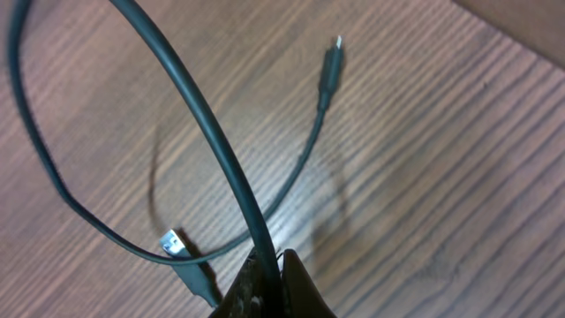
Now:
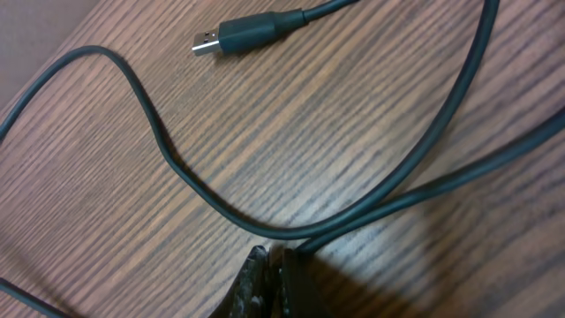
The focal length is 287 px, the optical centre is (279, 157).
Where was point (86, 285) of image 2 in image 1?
[72, 252]
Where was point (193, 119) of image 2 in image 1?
[137, 131]
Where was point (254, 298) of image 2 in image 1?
on the gripper
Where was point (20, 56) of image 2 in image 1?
out of view
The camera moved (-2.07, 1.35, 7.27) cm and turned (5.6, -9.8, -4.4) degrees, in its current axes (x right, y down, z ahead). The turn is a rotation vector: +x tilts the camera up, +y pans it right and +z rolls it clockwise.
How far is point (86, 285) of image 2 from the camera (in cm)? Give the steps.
In image 1: (72, 252)
Lens distortion: small
With the camera's turn undone = (72, 252) rotated by (-5.6, 9.8, 4.4) degrees = (127, 259)
Shift in x = 127 - 86 = 41 px
Pixels from centre = 127 - 279 = -152 px
Depth = (focal length · move right - pixels from centre · move ahead) / shift = (287 · (-2.07) - (-152) · 7.27) / 41 = (-594.09 - (-1105.04)) / 41 = 510.95 / 41 = 12.5 cm
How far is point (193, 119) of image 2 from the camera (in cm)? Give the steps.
In image 1: (137, 131)
Lens distortion: small
With the camera's turn undone = (137, 131) rotated by (-5.6, 9.8, 4.4) degrees = (196, 152)
Shift in y = 152 - 119 = 33 px
Pixels from centre = 152 - 157 = -5 px
Depth = (focal length · move down - pixels from centre · move ahead) / shift = (287 · 1.35 - (-5) · 7.27) / 33 = (387.45 - (-36.35)) / 33 = 423.8 / 33 = 12.8 cm
